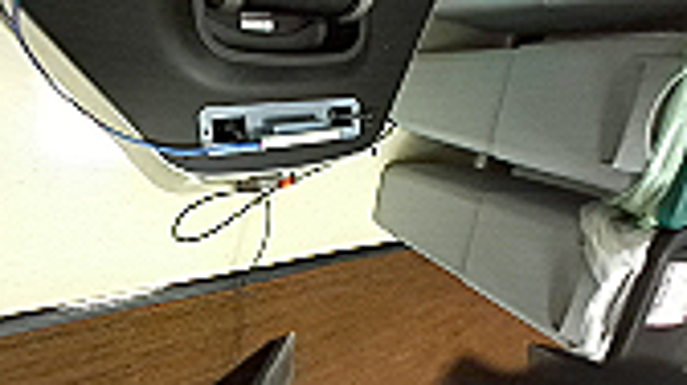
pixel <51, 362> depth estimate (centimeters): 71.7
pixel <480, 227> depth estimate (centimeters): 82.4
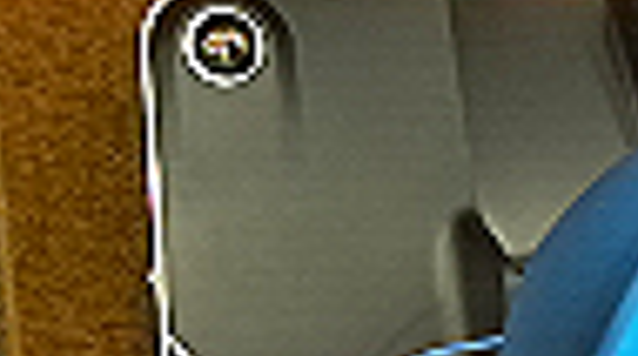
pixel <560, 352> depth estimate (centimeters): 10.8
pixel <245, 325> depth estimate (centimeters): 40.5
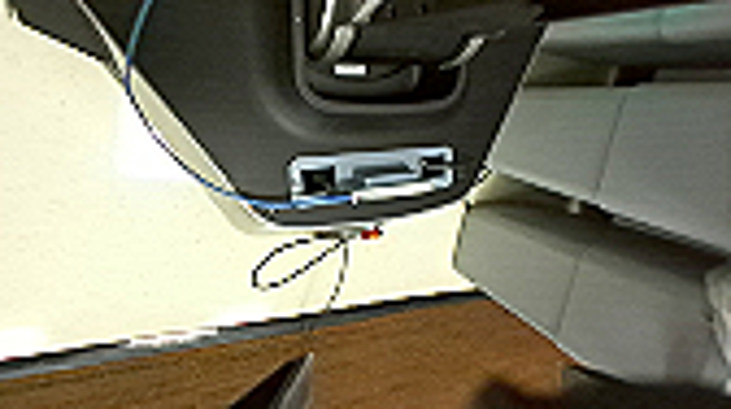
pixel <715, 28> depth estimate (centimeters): 62.0
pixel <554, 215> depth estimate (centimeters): 101.4
